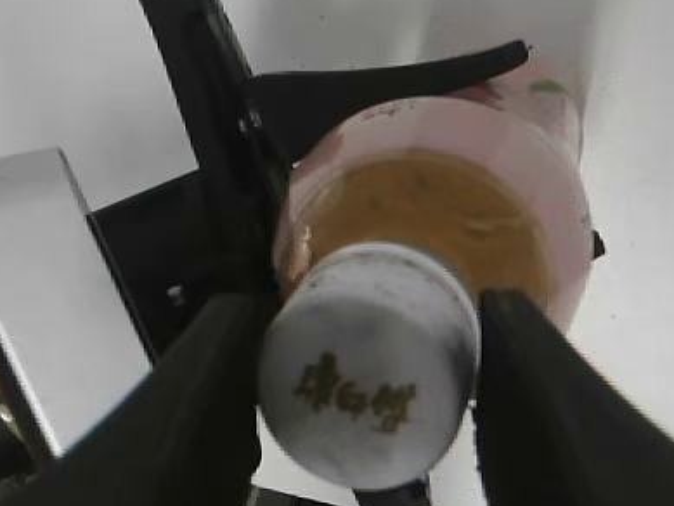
Along the camera's viewing axis, the cap at x=369, y=356 is 10.7 cm out.
The point at x=669, y=198 and the point at x=333, y=499 sit about 18.5 cm from each other.
The actual distance between the cap at x=369, y=356 and the point at x=12, y=229 is close to 7.0 cm.
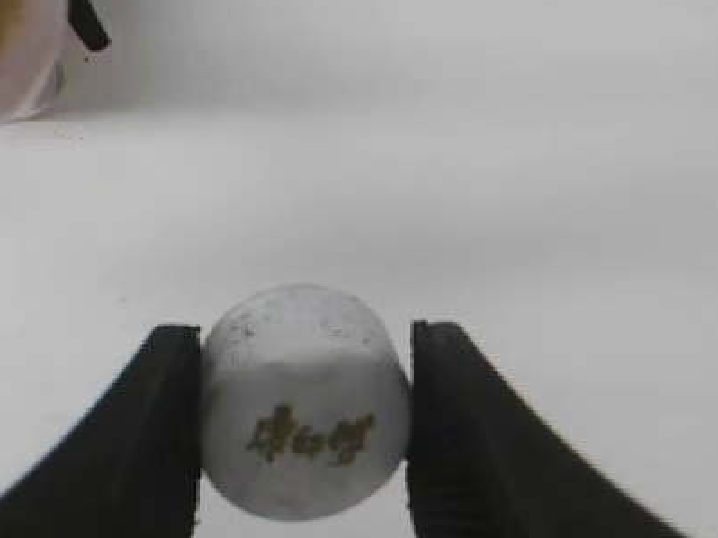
Along the camera's viewing axis, the white cap at x=305, y=405 is 10.9 cm out.
The point at x=540, y=143 and the point at x=126, y=179 sit about 17.7 cm from each other.
The actual distance between the point at x=260, y=269 and the white cap at x=305, y=405 is close to 25.3 cm.
